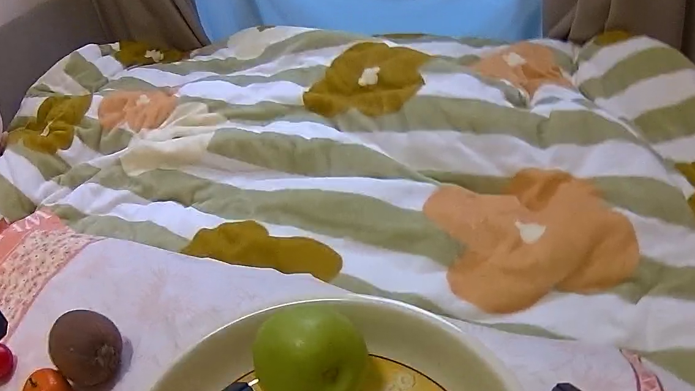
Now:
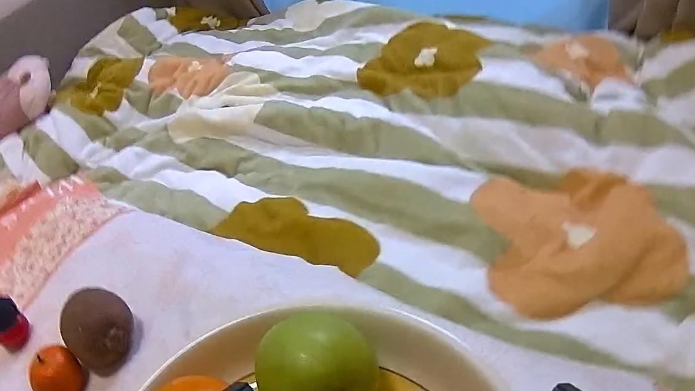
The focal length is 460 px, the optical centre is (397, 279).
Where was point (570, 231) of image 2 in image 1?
[522, 229]
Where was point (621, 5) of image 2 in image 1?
[554, 13]
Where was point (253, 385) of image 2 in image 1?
[252, 382]
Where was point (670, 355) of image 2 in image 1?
[630, 333]
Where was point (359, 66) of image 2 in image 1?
[305, 89]
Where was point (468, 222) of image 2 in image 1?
[423, 230]
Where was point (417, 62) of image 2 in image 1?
[361, 81]
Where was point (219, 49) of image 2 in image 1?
[165, 82]
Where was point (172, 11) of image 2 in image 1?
[117, 46]
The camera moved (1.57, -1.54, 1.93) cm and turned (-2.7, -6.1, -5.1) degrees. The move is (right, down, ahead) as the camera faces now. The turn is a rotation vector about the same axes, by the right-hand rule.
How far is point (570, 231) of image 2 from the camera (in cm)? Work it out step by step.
Match in image 1: (522, 229)
Lens distortion: too large to triangulate
Depth by eye ~ 51.8 cm
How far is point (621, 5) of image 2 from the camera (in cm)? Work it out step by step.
Match in image 1: (554, 13)
Lens distortion: too large to triangulate
Depth by eye ~ 86.5 cm
